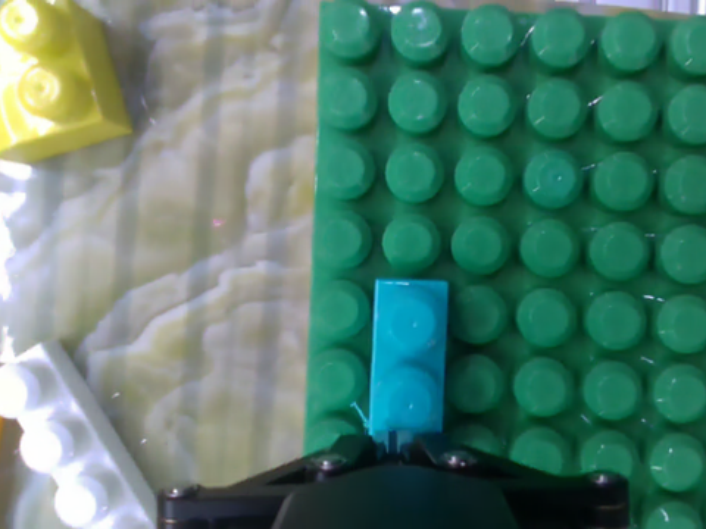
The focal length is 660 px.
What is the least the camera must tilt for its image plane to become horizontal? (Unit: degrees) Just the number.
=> 4
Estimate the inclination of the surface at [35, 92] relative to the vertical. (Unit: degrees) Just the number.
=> 82
